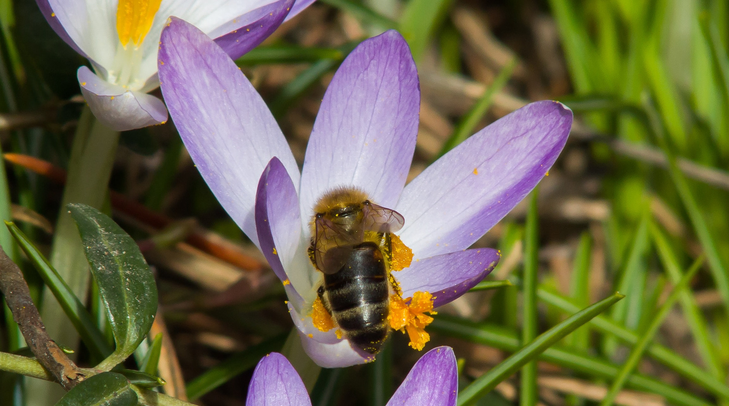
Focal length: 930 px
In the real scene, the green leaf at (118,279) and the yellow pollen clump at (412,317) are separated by 2.4 centimetres, point to point.
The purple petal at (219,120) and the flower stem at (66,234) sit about 1.8 centimetres from each other.
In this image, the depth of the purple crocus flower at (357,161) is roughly 8.5 centimetres.
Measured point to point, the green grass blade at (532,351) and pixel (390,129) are 2.4 centimetres apart.
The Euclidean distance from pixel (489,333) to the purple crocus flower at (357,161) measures 2.8 centimetres.
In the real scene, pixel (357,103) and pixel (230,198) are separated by 1.5 centimetres, point to point.
